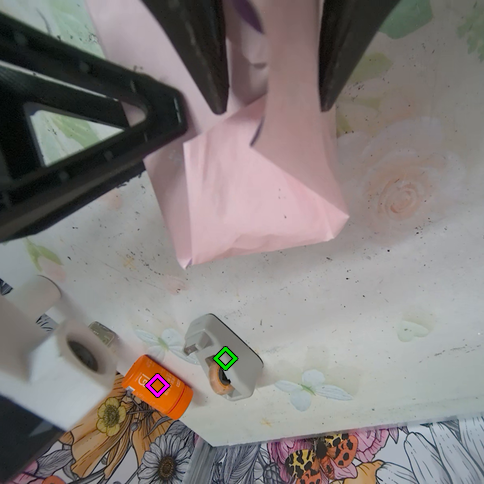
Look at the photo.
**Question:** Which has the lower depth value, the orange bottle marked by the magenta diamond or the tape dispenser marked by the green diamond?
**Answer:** tape dispenser

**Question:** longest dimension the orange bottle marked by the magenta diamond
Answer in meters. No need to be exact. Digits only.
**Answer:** 0.11

